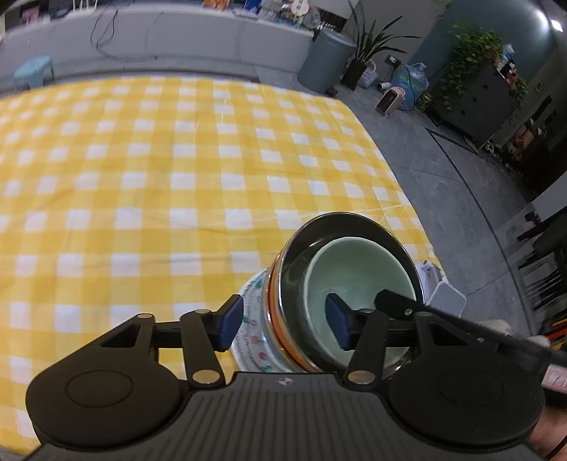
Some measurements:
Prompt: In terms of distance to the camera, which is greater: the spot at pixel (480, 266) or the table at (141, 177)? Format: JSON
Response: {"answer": "spot at pixel (480, 266)"}

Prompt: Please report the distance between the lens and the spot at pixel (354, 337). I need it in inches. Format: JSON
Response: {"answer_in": 3.8}

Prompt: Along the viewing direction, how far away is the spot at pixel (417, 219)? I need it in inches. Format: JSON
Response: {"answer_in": 17.4}

